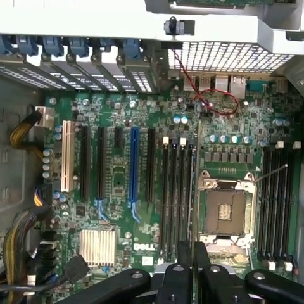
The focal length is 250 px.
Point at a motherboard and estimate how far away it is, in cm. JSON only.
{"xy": [121, 189], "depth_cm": 31.7}
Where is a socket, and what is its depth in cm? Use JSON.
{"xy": [225, 213], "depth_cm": 31.5}
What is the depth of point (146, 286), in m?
0.09
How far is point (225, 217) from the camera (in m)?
0.32
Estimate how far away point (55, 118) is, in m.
0.31
